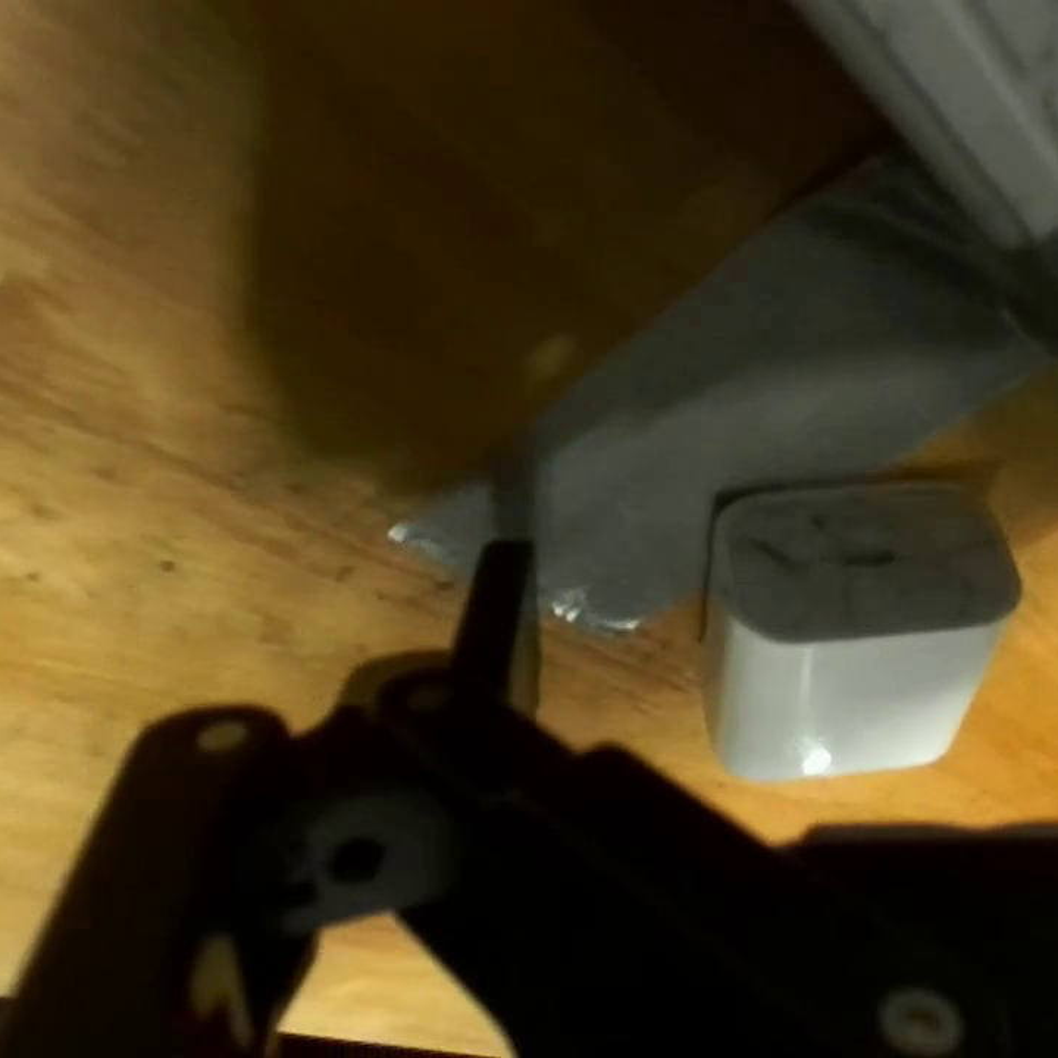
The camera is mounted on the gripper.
the adaptor breadth:
44 mm
